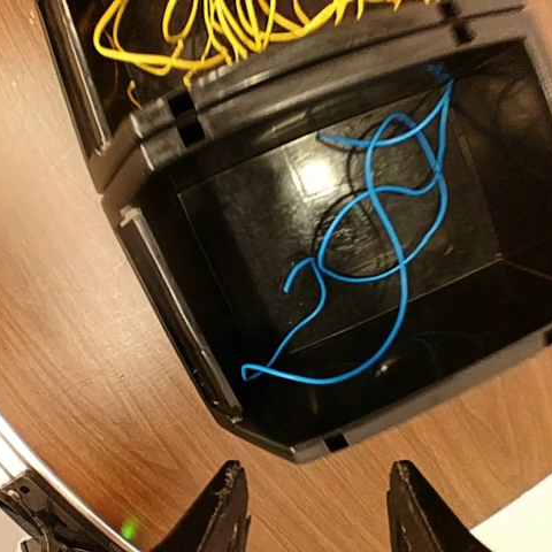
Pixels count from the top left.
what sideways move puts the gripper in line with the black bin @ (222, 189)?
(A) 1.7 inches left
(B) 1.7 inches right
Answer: A
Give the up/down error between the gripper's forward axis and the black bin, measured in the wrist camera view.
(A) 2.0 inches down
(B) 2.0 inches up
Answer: B
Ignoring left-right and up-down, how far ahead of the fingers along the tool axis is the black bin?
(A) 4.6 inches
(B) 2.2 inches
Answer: A
